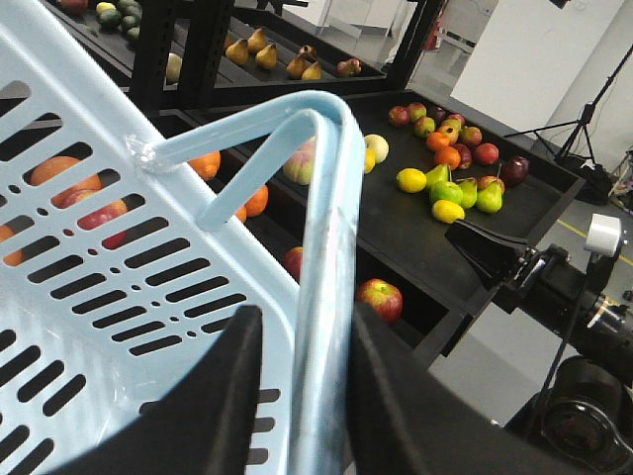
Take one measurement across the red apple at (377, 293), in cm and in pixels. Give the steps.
Physical size ≈ 7.1 cm
Edge pixels: (363, 283), (401, 311)
Size in pixels = √((401 − 363)² + (311 − 283)²) = 47 px
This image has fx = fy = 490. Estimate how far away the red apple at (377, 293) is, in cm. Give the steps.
Distance from the camera = focal length × physical size / size in pixels = 490 × 7.1 / 47 = 74.0 cm
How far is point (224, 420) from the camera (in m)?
0.072
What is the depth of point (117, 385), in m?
0.339
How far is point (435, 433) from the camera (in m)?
0.067
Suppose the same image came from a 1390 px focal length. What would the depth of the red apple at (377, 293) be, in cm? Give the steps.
Distance from the camera = focal length × physical size / size in pixels = 1390 × 7.1 / 47 = 210.0 cm
